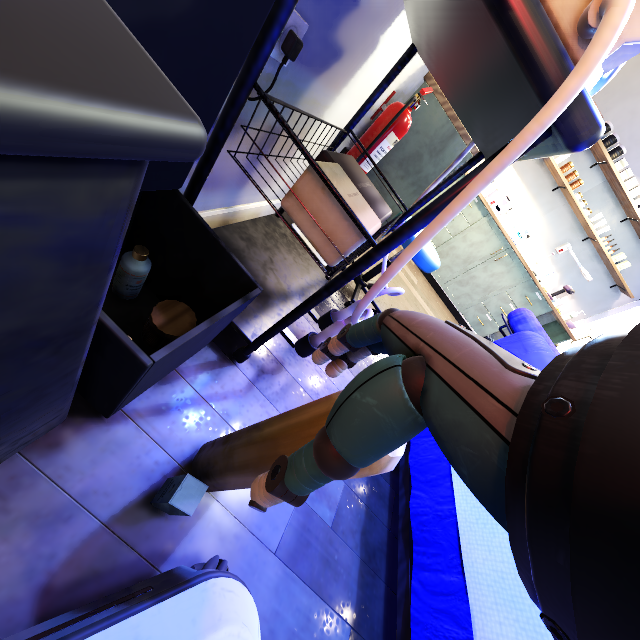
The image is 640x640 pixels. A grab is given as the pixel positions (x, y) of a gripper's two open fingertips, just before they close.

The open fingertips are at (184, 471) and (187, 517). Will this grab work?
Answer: Yes

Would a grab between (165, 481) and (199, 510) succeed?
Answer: Yes

